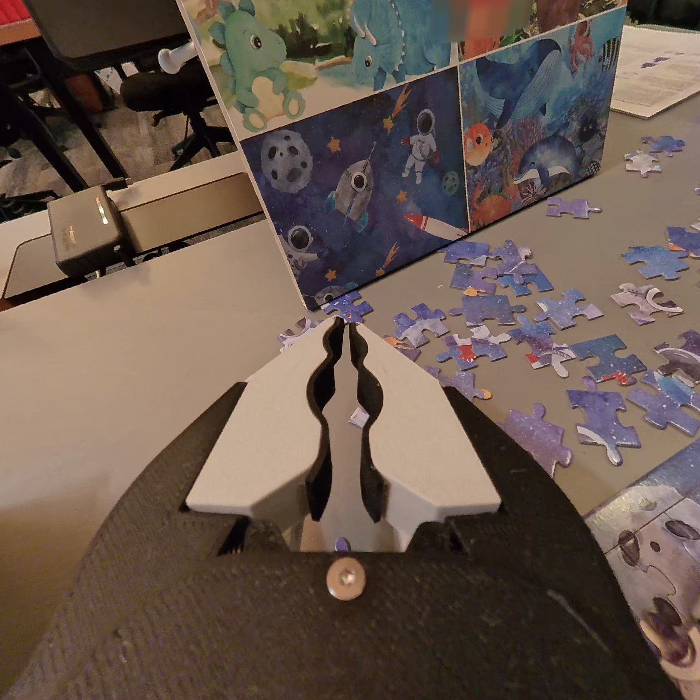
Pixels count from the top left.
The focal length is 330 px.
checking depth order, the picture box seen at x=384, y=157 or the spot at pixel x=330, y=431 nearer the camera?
It looks like the spot at pixel x=330, y=431 is nearer.
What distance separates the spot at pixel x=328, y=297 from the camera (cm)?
Roughly 24.2 centimetres.
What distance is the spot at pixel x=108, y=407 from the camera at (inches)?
8.5 inches from the camera.
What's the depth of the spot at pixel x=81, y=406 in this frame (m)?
That's 0.217 metres.
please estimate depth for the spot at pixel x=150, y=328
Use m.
It's 0.253 metres away.
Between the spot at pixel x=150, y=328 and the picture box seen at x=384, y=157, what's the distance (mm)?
That's roughly 211 millimetres.
